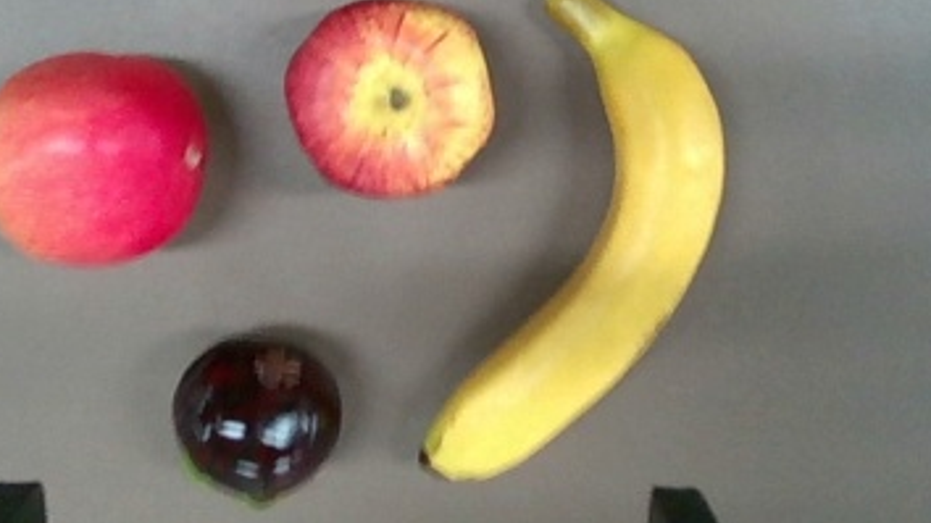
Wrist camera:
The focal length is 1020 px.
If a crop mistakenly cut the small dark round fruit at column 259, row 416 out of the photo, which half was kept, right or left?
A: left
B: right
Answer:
B
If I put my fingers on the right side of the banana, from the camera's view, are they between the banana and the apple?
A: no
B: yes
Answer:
A
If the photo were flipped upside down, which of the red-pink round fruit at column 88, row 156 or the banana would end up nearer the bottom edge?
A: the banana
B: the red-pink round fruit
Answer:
B
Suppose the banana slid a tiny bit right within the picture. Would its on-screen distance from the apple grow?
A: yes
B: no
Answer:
A
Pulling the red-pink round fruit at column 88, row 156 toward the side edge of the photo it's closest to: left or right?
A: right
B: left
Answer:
B
